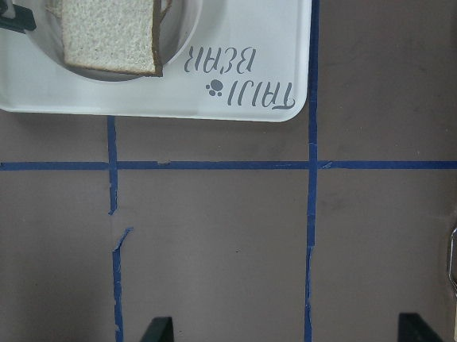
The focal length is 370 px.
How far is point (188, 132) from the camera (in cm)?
44.6
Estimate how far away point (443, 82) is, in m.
0.439
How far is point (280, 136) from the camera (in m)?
0.447
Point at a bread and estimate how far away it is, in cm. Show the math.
Location: (112, 35)
Edges: (63, 38), (158, 38)
Apparent size = 158 - 63 = 95 px
Physical size ≈ 10.3 cm
Depth = focal length × physical size / apparent size = 370 × 10.3 / 95 = 40.1 cm
